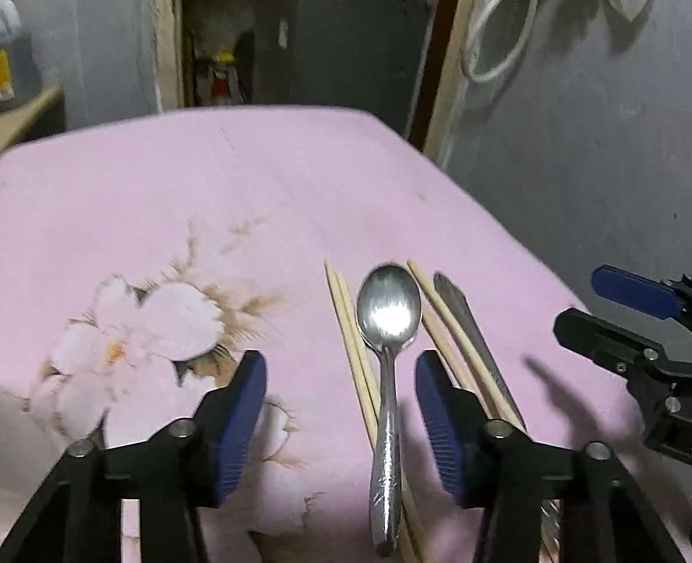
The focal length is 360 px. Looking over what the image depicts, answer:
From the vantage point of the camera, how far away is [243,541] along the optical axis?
0.105 metres

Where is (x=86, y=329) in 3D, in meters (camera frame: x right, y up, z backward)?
(-0.138, -0.027, -0.153)

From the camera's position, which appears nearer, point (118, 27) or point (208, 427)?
point (208, 427)

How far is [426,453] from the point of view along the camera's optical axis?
143 millimetres

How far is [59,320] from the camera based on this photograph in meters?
0.152

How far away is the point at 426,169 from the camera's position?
1.036 feet

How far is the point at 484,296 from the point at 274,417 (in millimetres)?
143

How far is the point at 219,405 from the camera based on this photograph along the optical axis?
0.087 meters

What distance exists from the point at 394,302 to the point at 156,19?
0.691 m

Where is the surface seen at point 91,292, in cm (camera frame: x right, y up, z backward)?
(-14.6, -0.8, -16.8)

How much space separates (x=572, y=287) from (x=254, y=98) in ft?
4.657

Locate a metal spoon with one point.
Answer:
(388,318)

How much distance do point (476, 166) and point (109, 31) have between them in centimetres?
100.4

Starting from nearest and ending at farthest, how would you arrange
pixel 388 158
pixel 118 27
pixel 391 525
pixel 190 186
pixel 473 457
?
pixel 473 457 < pixel 391 525 < pixel 190 186 < pixel 388 158 < pixel 118 27

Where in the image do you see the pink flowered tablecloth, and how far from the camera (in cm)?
(219,190), 24.6 cm

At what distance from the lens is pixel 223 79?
135.8 centimetres

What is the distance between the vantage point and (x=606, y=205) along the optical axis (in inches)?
24.23

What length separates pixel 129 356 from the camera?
14.9 cm

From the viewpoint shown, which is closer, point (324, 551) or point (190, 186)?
point (324, 551)

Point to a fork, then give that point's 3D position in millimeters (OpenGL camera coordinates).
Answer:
(476, 341), at (70, -33, -181)
